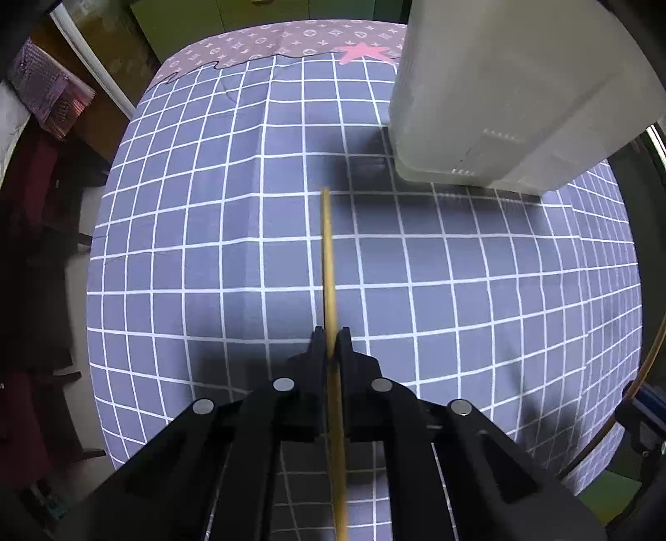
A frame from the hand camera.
I need to know which of point (422, 410) and point (237, 110) is farther from the camera.
a) point (237, 110)
b) point (422, 410)
a
Tell me whether point (300, 268) is closer to the camera than point (213, 71).
a) No
b) Yes
b
Point (432, 301) is how far from the camera?
a) 0.135 m
b) 0.271 m
c) 0.067 m
d) 0.546 m
a
What's nearer the camera in this picture, point (226, 419) or point (296, 249)?
a) point (296, 249)
b) point (226, 419)
b
Estimate the true distance between point (422, 410) and point (213, 71).
a) 0.205 m
b) 0.294 m
b
What's the straight distance from point (432, 301) over to point (226, 419)?
a) 0.058 m
b) 0.117 m
b
